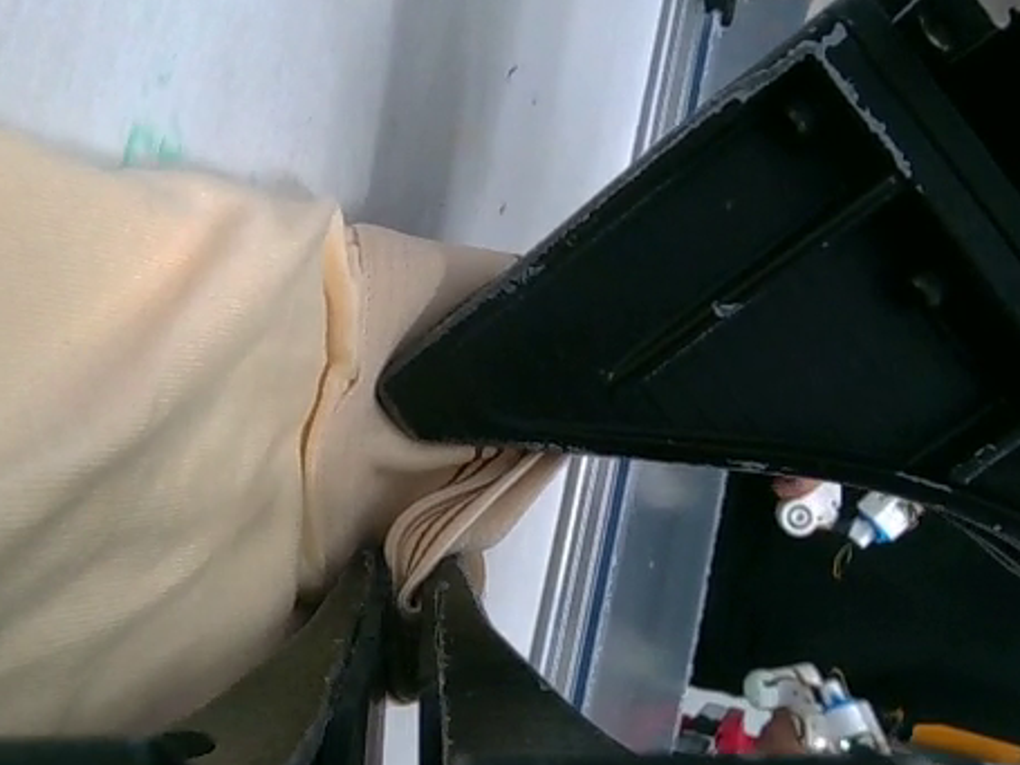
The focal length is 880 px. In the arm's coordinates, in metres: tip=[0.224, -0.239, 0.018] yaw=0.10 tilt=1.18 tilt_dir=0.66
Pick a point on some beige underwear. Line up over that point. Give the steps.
Beige underwear: pixel (23, 458)
Spot straight below the gripper: (352, 549)
Gap right in the picture ≈ -0.064 m
Gap up in the picture ≈ 0.040 m
Picture right, in the arm's axes = (cos(yaw), sin(yaw)) = (cos(0.10), sin(0.10)) = (0.995, 0.100)
Picture up, in the arm's axes = (-sin(yaw), cos(yaw)) = (-0.100, 0.995)
Move = gap right × picture right + gap up × picture up = -0.064 × (0.995, 0.100) + 0.040 × (-0.100, 0.995) = (-0.068, 0.033) m
Target = tip + move = (0.224, -0.239) + (-0.068, 0.033) = (0.156, -0.206) m
Length of the move = √((-0.068)² + 0.033²) = 0.076 m
Lined up already (within 0.02 m)? 0.076 ≥ 0.02, so no
